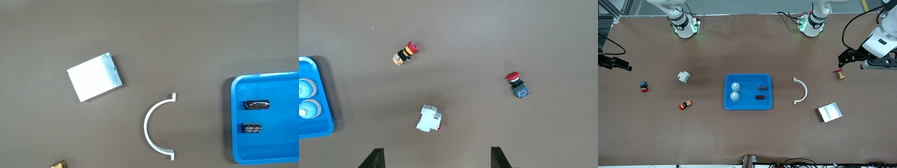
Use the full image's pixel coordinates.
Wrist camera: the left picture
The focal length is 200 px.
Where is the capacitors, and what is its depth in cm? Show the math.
Location: (257, 104)
Edge pixels: (244, 105), (269, 104)
Apparent span = sqrt((269 - 244)**2 + (105 - 104)**2) = 25 px
Real span ~ 6.8 cm
Depth = focal length * real span / apparent span = 200 * 6.8 / 25 = 54.4 cm
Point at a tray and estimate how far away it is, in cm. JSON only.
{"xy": [284, 141], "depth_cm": 60.3}
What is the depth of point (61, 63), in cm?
59.6
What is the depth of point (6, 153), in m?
0.619
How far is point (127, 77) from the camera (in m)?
0.597
